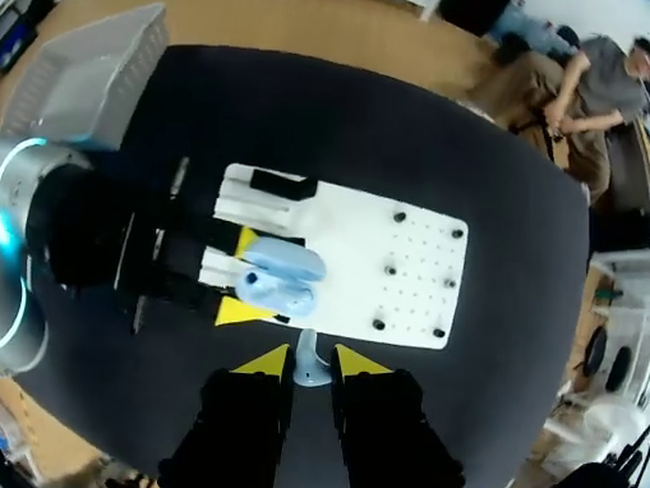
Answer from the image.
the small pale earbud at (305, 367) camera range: 9.8 cm
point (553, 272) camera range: 33.0 cm
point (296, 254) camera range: 15.0 cm
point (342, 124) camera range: 30.5 cm
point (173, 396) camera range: 25.4 cm
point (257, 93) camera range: 29.6 cm
